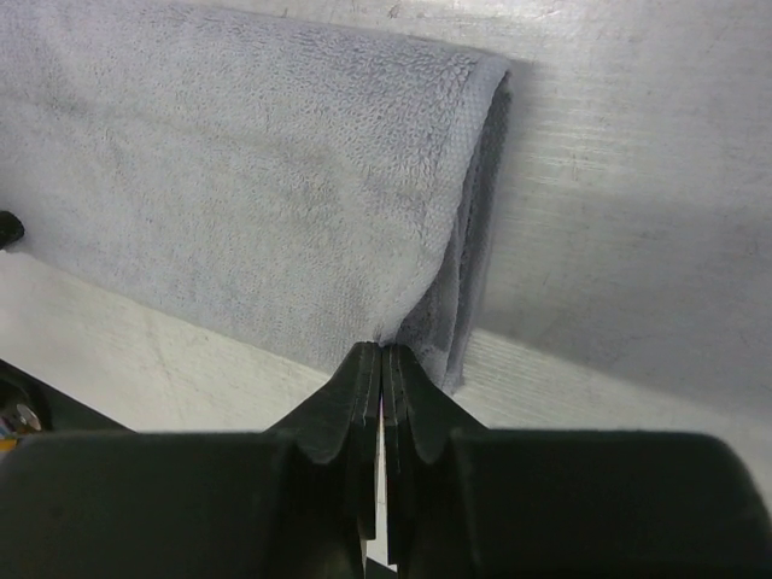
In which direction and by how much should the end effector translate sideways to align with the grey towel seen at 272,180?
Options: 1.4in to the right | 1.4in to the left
1.4in to the left
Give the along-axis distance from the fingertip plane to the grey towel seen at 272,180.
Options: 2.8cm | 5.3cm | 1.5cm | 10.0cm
5.3cm
